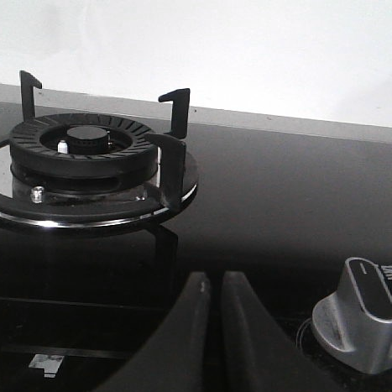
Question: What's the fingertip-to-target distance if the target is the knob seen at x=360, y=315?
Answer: I estimate 9.0 cm.

